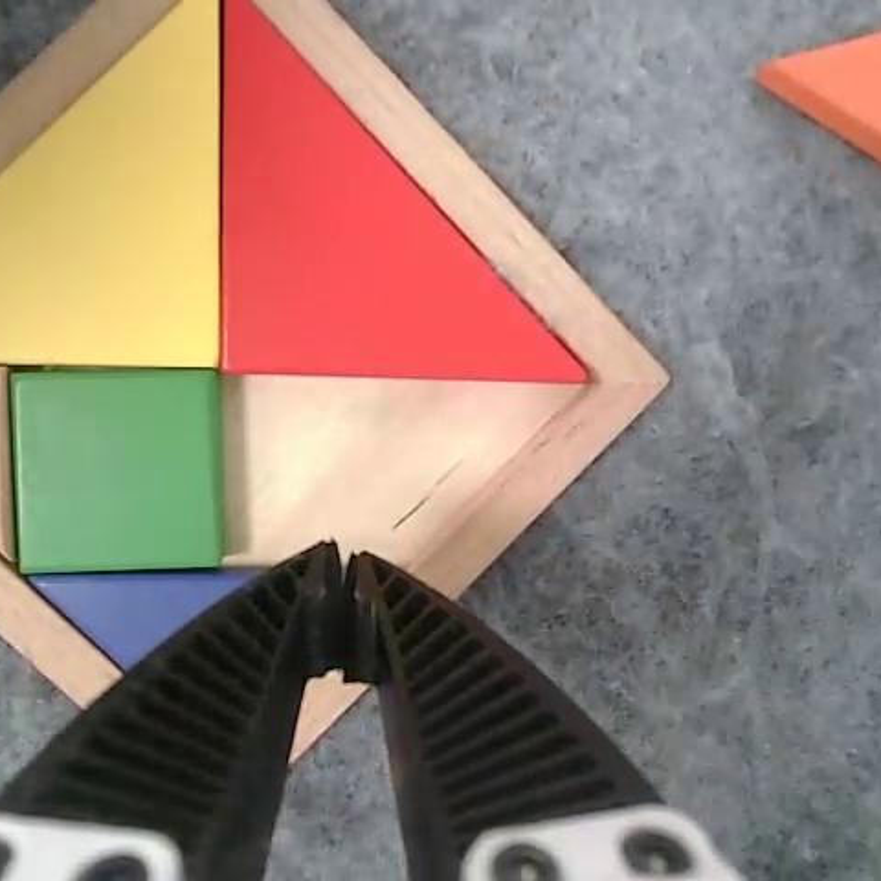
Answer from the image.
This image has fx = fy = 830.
- Does the width of the green square exceed 0.06 meters? Reply YES or NO.
= NO
- Straight-line distance, the dark blue triangle at (123, 608) to the yellow triangle at (79, 241) in meters? Digits only.
= 0.068
- Depth to the red triangle at (344, 241), please. (Unit: meters) Digits only.
= 0.154
